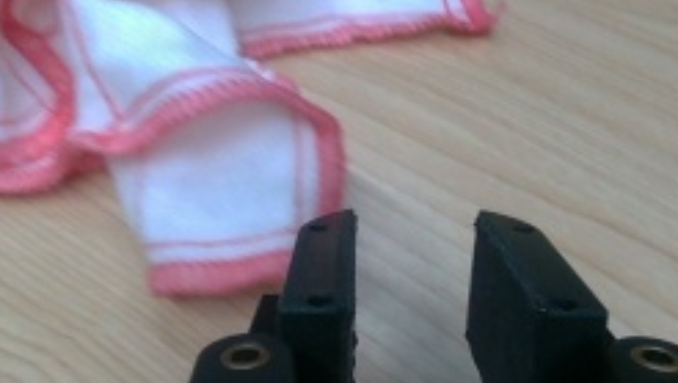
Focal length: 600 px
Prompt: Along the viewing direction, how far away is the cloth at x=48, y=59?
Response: 15.7 centimeters

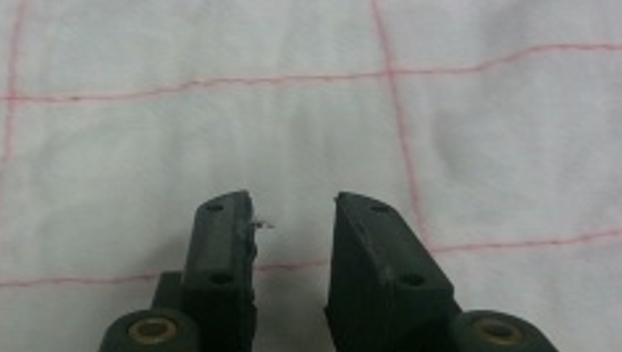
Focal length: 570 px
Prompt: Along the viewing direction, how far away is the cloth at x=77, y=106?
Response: 15.3 centimeters

